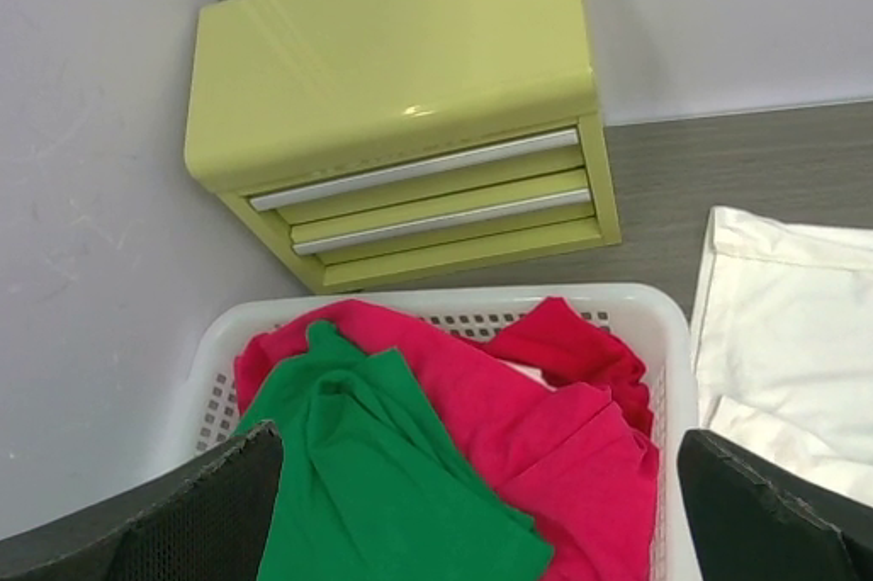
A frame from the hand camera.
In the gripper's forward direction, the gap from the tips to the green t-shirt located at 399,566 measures 7.2cm.
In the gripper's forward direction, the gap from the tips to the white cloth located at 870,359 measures 20.9cm.
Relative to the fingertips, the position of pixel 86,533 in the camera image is lower.
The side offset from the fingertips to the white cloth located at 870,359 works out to 26.1cm to the right.
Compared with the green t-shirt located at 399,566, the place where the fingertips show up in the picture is higher.
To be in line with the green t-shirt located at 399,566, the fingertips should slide 5.4cm to the left.
